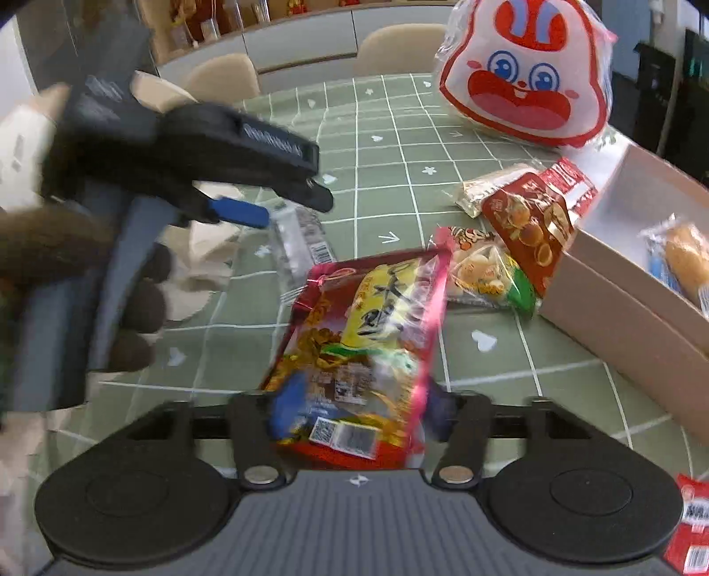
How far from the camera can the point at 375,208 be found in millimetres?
272

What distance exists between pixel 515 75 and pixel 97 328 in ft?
1.37

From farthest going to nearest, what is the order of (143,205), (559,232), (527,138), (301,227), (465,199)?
1. (527,138)
2. (301,227)
3. (465,199)
4. (559,232)
5. (143,205)

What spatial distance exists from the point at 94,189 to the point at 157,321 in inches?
2.95

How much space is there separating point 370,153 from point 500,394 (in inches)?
11.32

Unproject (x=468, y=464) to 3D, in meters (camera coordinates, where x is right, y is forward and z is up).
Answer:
(0.022, 0.059, -0.033)

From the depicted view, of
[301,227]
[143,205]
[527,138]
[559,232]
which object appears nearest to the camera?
[143,205]

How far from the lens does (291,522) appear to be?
0.146 feet

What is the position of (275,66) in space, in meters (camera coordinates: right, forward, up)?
(-0.322, 1.017, 0.912)

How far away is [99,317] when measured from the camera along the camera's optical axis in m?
0.10

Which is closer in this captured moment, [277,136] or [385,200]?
[277,136]

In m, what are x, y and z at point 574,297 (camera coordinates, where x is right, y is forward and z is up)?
(0.122, 0.158, 0.002)

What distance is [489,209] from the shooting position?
20.6cm

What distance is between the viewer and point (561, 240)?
0.20 m

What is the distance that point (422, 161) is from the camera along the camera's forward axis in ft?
1.04

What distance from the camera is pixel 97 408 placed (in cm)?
17.8

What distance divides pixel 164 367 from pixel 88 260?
0.12m

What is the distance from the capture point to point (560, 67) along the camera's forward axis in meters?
0.24

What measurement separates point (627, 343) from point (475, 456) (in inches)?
5.92

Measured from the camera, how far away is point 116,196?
106mm

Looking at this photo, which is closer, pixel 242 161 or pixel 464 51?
pixel 242 161

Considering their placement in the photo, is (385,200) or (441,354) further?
(385,200)

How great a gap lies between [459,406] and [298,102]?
56.3 centimetres
